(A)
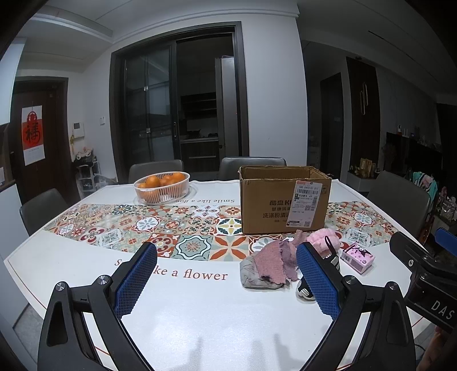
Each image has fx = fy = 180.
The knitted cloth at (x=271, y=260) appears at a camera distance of 0.32 m.
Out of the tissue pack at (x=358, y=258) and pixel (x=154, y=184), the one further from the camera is pixel (x=154, y=184).
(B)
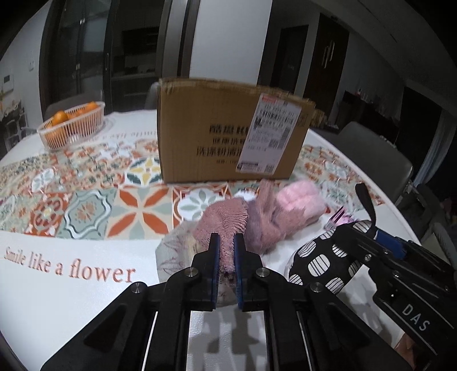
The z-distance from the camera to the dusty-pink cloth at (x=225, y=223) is 0.14 m.
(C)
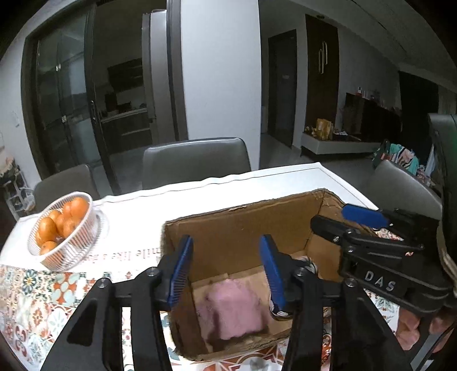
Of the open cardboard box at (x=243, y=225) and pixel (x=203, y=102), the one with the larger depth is pixel (x=203, y=102).
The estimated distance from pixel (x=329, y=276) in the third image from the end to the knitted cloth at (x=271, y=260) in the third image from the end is 0.26 m.
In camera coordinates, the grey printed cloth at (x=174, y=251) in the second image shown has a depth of 0.15 m.
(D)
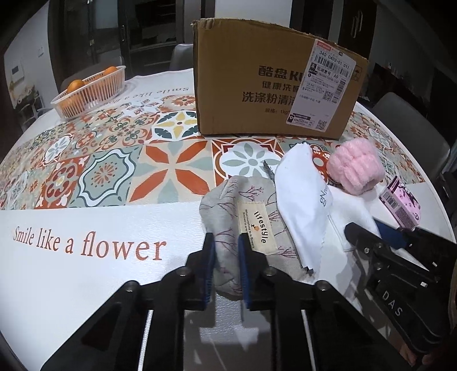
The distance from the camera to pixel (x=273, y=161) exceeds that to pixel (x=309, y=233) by 0.07 m.
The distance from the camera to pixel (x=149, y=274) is 0.12 m.
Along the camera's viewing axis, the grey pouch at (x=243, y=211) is 0.14 m out.
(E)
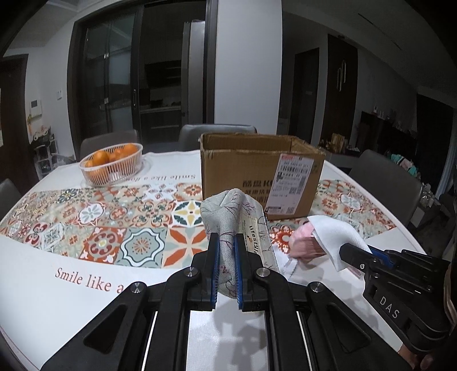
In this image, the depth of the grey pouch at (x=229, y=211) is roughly 0.13 m.
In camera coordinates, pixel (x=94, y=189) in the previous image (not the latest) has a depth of 0.16 m.
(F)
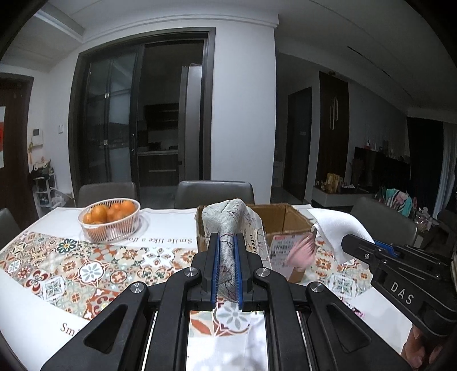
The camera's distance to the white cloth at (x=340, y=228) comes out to 0.14 m.
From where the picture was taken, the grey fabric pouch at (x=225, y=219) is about 0.13 m away.
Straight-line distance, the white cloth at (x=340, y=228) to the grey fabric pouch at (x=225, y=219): 0.11 m.
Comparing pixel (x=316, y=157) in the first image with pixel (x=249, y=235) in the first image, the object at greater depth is pixel (x=316, y=157) in the first image.
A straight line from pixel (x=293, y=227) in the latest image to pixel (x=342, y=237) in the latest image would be 0.28 m long.
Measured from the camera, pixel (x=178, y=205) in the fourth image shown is 0.16 m away.
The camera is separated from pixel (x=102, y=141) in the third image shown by 1.14 m.
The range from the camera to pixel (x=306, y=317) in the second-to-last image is 0.05 m.
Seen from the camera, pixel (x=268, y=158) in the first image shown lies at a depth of 0.92 m.
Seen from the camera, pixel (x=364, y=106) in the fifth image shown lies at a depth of 2.05 m.
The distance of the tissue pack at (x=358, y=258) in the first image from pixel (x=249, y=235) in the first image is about 0.28 m.
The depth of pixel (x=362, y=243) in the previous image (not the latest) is 0.13 m.
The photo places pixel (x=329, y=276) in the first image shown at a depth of 0.07 m.
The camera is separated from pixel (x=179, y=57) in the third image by 0.91 m.
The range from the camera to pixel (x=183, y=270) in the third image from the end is 0.08 m.
